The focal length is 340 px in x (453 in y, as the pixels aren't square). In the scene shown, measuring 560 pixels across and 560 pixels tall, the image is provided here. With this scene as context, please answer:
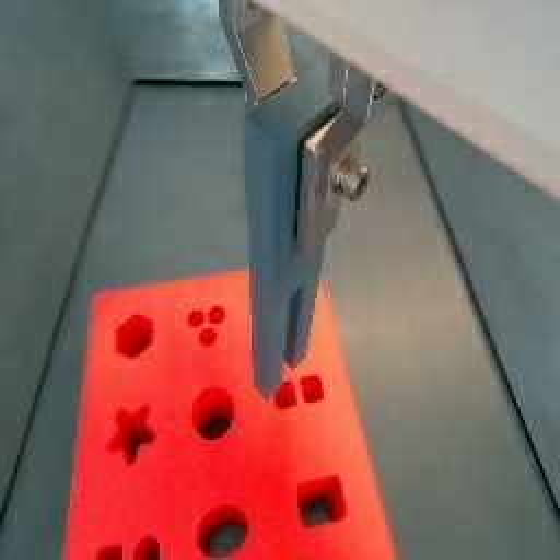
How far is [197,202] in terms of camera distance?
48.3 cm

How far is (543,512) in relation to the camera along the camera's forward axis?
0.312 meters

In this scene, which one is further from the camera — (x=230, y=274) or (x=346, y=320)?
(x=346, y=320)

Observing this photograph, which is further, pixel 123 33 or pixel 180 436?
pixel 123 33

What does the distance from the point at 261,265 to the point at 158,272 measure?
0.310 m

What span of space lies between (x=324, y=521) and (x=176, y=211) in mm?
341

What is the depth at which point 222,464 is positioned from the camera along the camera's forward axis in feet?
0.883

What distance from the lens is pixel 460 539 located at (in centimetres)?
29.8

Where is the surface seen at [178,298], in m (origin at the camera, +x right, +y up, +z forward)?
(-0.095, -0.012, 0.342)

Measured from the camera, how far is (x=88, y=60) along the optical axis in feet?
1.750

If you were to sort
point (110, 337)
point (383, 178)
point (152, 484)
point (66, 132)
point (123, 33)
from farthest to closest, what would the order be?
1. point (123, 33)
2. point (383, 178)
3. point (66, 132)
4. point (110, 337)
5. point (152, 484)

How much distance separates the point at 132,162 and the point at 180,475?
1.250 feet

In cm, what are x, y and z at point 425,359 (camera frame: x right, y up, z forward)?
(17.1, -6.5, 38.3)

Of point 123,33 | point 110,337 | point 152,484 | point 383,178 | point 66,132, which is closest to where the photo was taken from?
point 152,484

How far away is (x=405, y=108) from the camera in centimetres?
63.0

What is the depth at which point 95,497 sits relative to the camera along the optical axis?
252 mm

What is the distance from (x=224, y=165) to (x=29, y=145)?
0.814ft

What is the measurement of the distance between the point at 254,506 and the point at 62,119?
447 millimetres

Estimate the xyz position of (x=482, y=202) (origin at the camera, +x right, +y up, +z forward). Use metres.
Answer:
(0.284, 0.082, 0.462)

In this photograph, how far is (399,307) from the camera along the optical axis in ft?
1.363

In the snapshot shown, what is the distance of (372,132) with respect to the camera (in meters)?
0.590

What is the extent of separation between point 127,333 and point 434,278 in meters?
0.368

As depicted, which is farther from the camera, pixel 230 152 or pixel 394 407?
pixel 230 152
